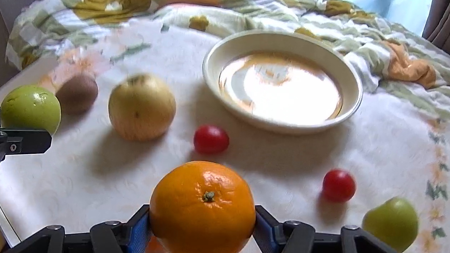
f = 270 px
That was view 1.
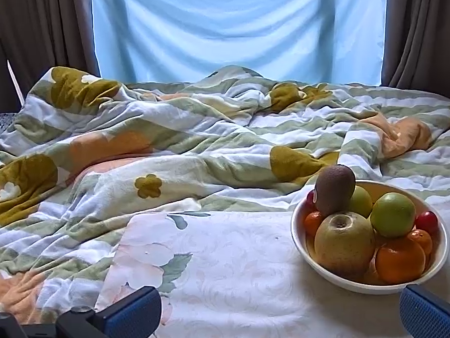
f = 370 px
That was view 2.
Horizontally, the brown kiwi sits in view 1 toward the left.
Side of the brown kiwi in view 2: right.
